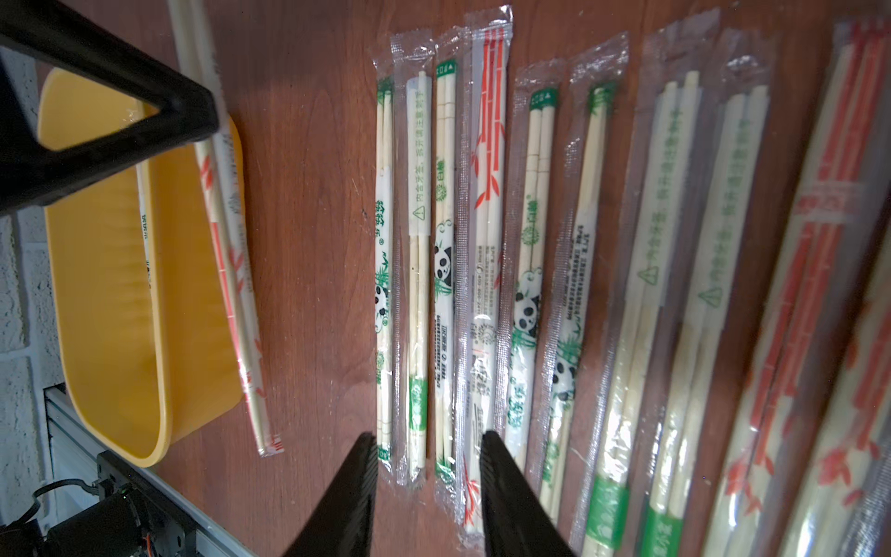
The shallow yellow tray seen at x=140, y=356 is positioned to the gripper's left.
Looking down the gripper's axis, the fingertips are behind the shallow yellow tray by 15.9 centimeters.
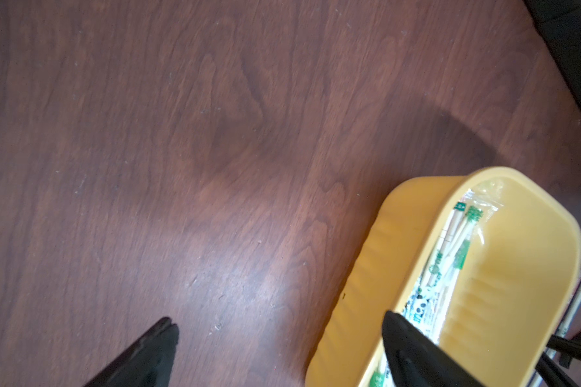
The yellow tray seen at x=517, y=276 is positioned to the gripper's right.
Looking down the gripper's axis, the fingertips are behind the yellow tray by 8.1 centimeters.
